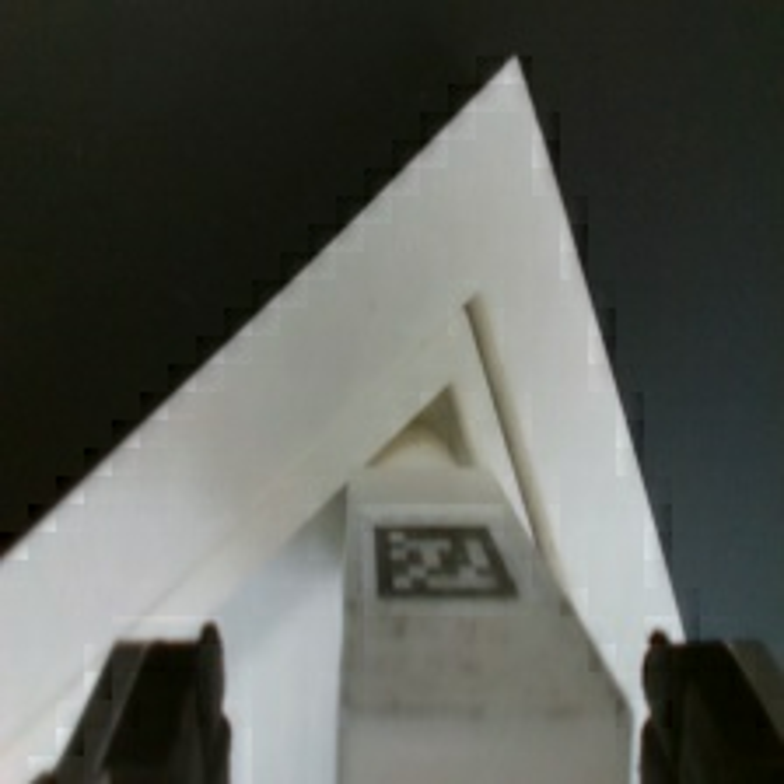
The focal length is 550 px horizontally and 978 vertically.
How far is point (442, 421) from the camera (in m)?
0.13
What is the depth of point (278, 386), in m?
0.11
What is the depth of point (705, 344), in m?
0.15
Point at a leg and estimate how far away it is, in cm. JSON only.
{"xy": [439, 579], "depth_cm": 7.1}
